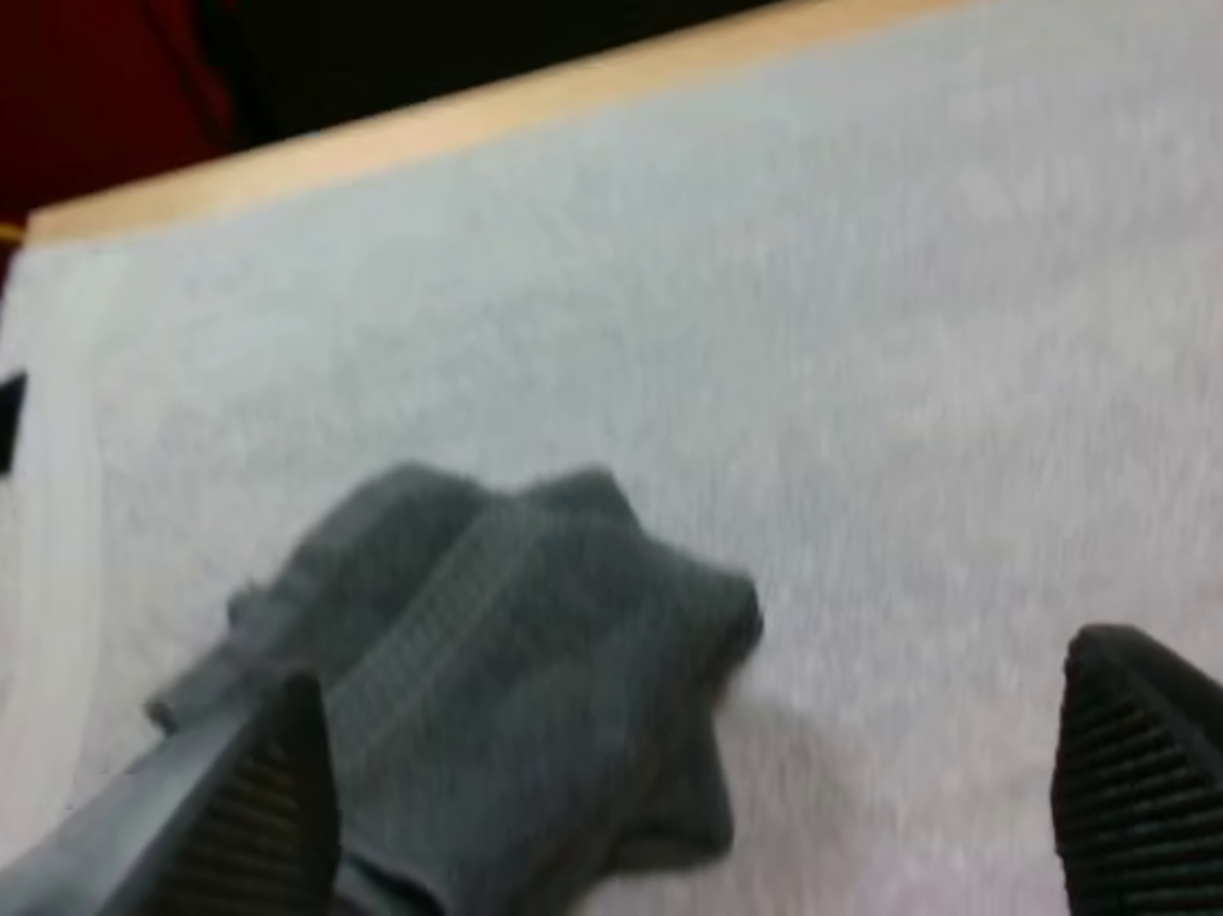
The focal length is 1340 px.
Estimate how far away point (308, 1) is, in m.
1.208
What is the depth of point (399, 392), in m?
0.564
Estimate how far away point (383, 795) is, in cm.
36.4
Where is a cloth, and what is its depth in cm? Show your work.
Location: (463, 616)
Endpoints: (320, 527), (681, 866)
Size in pixels = √((681 − 320)² + (866 − 527)²) = 495 px
Actual size ≈ 15.7 cm
Depth = focal length × actual size ÷ size in pixels = 1340 × 15.7 ÷ 495 = 42.5 cm
